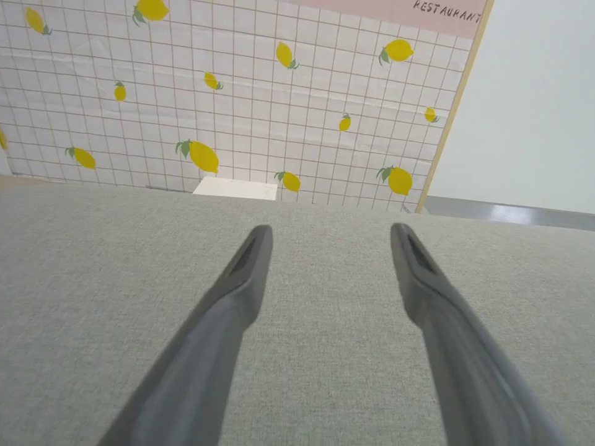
From where the picture was taken, the spot at (x=134, y=55) is about 0.755 meters away.
The spot at (x=577, y=84) is farther from the camera than the spot at (x=88, y=58) by 0.126 meters.
How much farther the spot at (x=468, y=61) is than the spot at (x=150, y=251) from the camera: 0.424 meters.
From the viewpoint of this photo, the lemon-patterned grid wall at (x=203, y=93) is 0.802 meters away.
From the spot at (x=134, y=55) to the lemon-patterned grid wall at (x=203, y=93) it is 0.180 meters.
